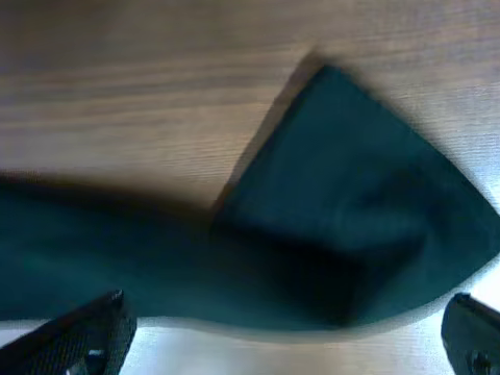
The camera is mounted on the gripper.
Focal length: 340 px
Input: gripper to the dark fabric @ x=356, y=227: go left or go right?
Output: Right.
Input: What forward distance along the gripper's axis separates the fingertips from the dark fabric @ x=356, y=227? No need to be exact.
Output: 10 cm.
